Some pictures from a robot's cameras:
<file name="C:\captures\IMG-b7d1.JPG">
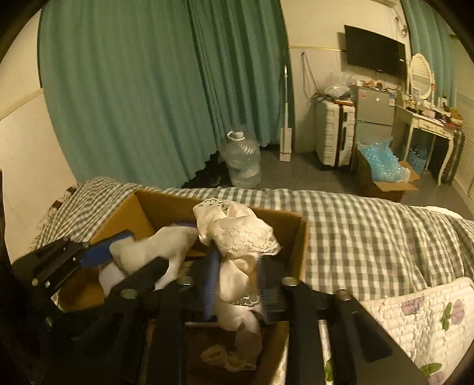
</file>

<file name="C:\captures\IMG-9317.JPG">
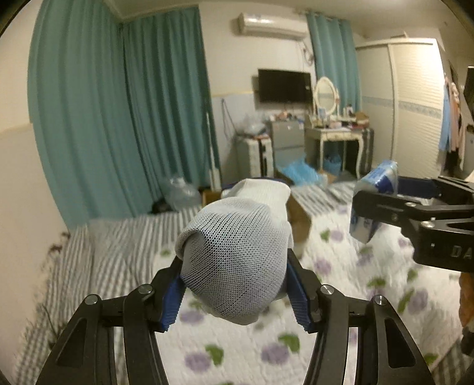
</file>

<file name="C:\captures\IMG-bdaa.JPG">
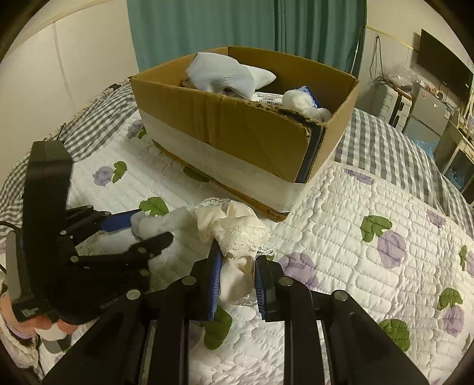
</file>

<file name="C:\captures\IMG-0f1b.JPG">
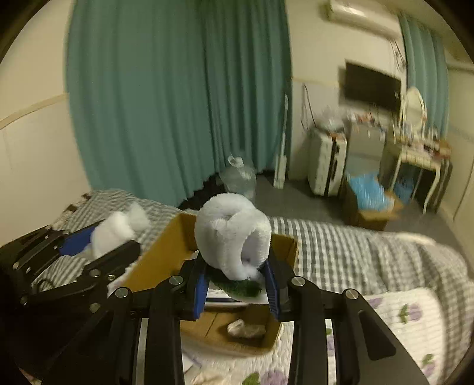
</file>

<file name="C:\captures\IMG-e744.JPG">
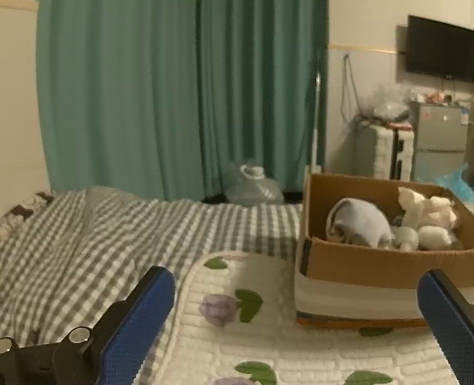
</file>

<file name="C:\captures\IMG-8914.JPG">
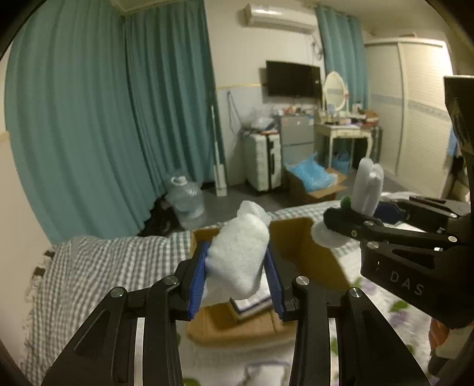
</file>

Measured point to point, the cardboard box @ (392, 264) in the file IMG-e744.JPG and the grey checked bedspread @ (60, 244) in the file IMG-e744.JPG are 52.9 cm apart.
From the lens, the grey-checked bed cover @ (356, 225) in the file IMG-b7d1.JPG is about 23.7 cm away.
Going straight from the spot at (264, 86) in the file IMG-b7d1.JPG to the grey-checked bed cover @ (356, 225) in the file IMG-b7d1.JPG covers 175.8 cm.
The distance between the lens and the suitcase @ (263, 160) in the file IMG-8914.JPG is 168.1 cm.
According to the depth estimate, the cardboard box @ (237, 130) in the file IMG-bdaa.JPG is 11.1 cm from the camera.
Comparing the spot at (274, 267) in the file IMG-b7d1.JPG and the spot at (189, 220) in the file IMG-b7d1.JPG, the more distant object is the spot at (189, 220) in the file IMG-b7d1.JPG.
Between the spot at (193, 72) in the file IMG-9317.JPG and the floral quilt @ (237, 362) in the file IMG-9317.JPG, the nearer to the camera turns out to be the floral quilt @ (237, 362) in the file IMG-9317.JPG.
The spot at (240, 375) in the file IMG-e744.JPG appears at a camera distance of 26.7 cm.
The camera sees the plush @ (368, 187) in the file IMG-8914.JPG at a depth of 9.7 cm.
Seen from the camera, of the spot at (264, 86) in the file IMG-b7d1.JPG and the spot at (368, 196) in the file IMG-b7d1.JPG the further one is the spot at (264, 86) in the file IMG-b7d1.JPG.
